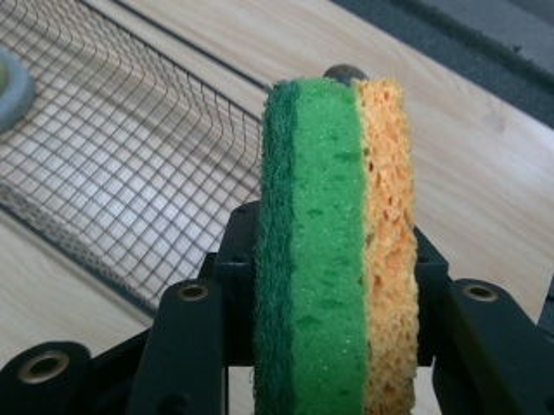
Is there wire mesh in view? Yes, there is wire mesh on the left.
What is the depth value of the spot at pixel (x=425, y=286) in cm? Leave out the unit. 7.5
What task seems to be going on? Picking up or placing a sponge
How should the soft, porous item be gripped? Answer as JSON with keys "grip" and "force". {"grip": "from both sides", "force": "gentle, as it squashes easily"}
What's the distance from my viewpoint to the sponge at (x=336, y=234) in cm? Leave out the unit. 6.3
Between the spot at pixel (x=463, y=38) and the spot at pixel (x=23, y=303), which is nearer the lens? spot at pixel (x=23, y=303)
